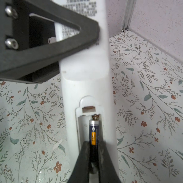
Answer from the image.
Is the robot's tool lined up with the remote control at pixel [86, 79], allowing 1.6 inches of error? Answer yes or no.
no
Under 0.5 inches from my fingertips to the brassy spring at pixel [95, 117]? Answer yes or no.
no
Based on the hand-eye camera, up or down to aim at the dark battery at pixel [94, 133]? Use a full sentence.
For pointing at the dark battery at pixel [94, 133], the required shift in the wrist image is up.
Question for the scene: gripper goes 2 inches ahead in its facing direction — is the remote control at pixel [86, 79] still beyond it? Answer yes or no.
no
